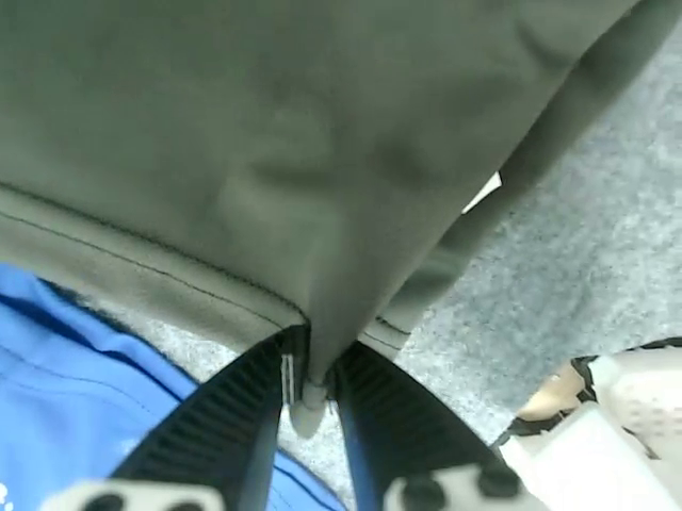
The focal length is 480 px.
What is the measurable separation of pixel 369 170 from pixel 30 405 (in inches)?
4.86

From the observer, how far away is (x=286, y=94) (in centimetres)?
13.0

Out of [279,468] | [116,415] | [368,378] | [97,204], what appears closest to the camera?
[368,378]

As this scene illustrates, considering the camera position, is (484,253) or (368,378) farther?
(484,253)

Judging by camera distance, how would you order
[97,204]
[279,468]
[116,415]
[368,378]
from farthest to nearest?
[279,468]
[116,415]
[97,204]
[368,378]

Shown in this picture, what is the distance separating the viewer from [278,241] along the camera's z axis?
0.144 m

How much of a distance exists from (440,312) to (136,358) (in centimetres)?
10.6

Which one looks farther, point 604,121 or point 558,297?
point 558,297

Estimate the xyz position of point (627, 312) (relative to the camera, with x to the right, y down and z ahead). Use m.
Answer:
(0.114, 0.022, 0.192)

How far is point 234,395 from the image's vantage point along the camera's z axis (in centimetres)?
10.1

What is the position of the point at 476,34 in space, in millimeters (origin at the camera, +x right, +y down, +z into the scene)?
(36, -59, 128)

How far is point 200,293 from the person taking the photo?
0.477 feet

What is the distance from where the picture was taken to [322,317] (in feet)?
0.495

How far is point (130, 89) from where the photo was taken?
124 millimetres

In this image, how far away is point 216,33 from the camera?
12.1 cm

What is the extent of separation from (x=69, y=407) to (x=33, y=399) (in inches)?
0.48

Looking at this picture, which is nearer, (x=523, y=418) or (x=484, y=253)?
(x=484, y=253)

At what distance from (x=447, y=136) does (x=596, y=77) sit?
44 mm

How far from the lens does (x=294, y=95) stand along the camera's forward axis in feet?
0.427

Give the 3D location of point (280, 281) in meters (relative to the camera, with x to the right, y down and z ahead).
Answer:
(-0.018, 0.008, 0.150)

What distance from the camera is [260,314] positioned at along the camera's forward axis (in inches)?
5.93

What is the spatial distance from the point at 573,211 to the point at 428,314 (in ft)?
0.200

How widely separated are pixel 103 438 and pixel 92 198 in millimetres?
88
